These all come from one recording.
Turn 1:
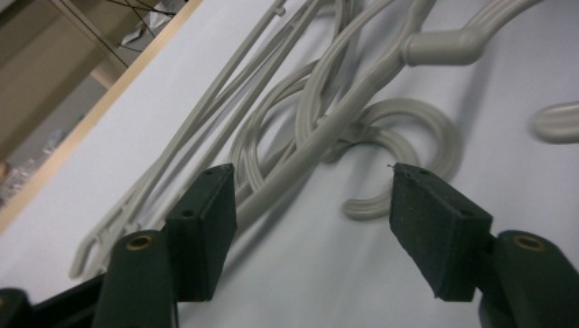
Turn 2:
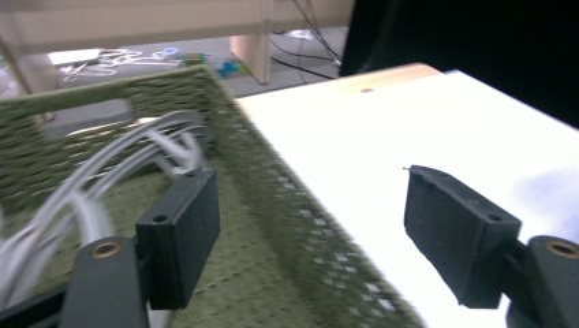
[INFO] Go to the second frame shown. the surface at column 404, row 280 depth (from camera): 29.5 cm
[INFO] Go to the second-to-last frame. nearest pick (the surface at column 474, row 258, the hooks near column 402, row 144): the surface at column 474, row 258
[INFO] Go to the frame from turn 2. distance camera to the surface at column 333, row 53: 223.9 cm
